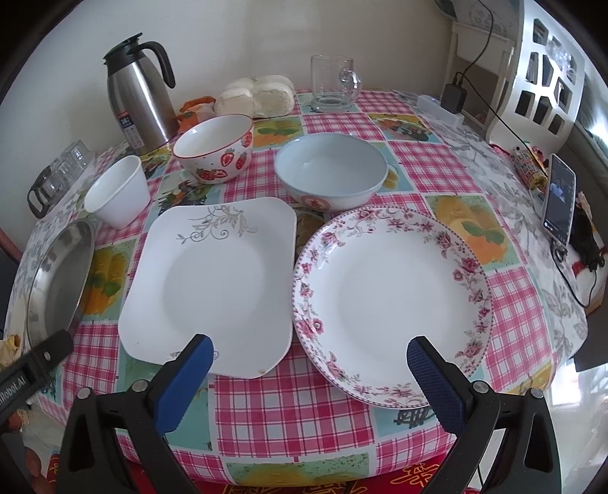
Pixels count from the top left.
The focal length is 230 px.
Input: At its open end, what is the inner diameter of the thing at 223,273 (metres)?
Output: 0.18 meters
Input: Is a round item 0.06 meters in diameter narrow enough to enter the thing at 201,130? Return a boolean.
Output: true
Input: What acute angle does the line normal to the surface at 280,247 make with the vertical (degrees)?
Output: 40°
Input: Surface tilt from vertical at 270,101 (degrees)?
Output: 5°
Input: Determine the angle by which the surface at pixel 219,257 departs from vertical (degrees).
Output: 89°
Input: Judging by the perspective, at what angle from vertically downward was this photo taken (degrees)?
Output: 34°
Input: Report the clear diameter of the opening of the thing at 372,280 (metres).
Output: 0.17 meters
